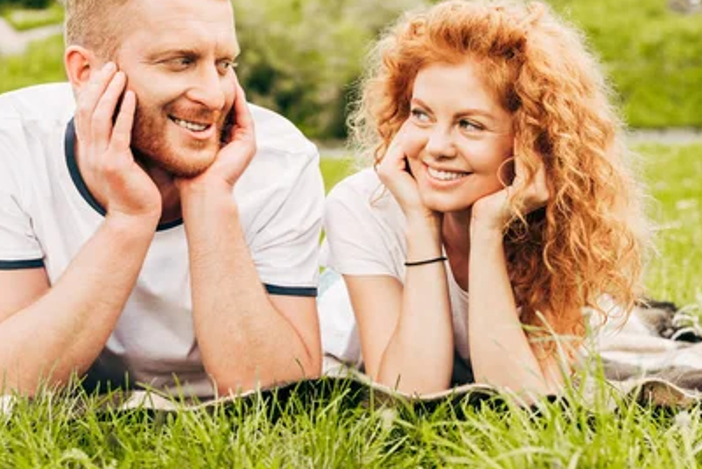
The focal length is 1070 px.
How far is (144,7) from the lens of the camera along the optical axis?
10.7 ft

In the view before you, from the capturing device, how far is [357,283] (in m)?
3.59

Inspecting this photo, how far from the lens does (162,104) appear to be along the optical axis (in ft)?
10.7

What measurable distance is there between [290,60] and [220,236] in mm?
11875

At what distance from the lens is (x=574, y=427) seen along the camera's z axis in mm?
2521

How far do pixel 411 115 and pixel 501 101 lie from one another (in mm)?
316

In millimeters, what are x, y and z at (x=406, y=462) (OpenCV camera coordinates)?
(144, 592, 2788)

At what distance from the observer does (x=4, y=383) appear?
3.05 metres

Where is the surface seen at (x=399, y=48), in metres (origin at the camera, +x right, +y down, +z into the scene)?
(0.17, -0.65, 3.71)

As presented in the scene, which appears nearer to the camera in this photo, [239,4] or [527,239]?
[527,239]

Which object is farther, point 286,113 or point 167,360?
point 286,113

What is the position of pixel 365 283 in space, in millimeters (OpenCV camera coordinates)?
(50, 164, 3579)

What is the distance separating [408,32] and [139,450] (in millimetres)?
1710

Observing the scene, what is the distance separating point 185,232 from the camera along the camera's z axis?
3.45m

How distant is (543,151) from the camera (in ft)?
11.7

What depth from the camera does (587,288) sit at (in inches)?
143

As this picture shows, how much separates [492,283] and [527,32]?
85 cm

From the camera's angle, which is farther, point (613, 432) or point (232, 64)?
point (232, 64)

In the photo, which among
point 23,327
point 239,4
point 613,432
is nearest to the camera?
point 613,432

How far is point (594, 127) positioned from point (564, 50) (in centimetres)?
28

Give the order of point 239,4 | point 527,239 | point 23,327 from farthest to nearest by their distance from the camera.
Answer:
point 239,4 → point 527,239 → point 23,327

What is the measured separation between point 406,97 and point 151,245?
1.06m

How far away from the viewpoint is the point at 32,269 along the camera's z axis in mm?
3341
